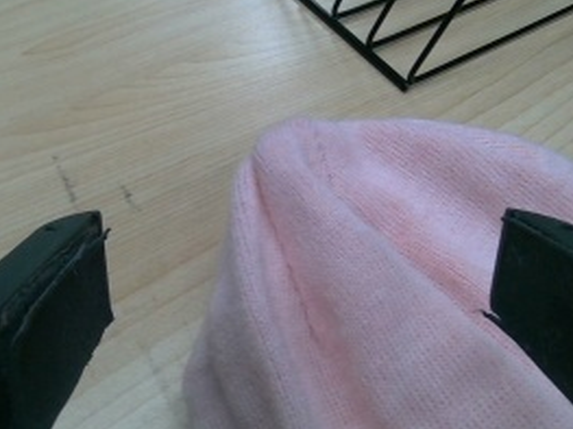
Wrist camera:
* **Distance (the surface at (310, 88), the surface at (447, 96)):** 68 millimetres
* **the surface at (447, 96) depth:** 240 millimetres
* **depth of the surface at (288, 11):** 274 millimetres
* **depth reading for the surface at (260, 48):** 254 millimetres
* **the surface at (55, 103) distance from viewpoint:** 225 millimetres
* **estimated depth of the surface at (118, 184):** 200 millimetres
